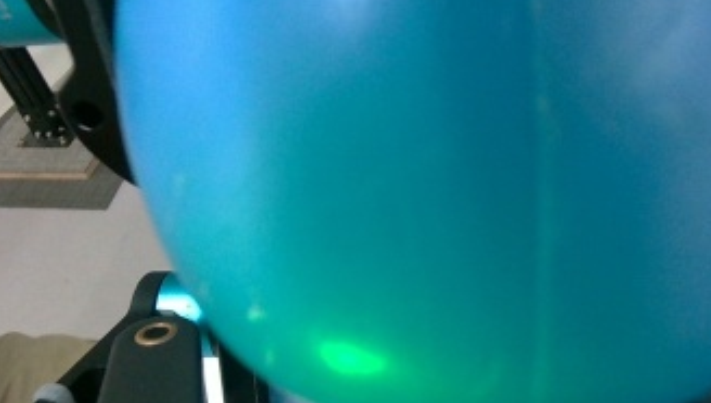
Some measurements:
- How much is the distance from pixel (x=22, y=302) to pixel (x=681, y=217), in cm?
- 143.4 centimetres
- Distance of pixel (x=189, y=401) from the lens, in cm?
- 5.9 centimetres
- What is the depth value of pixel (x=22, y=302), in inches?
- 45.5 inches
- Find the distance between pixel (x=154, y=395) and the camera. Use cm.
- 6.0 centimetres
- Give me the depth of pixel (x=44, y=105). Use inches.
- 63.9 inches
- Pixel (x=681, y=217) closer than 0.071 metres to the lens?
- Yes
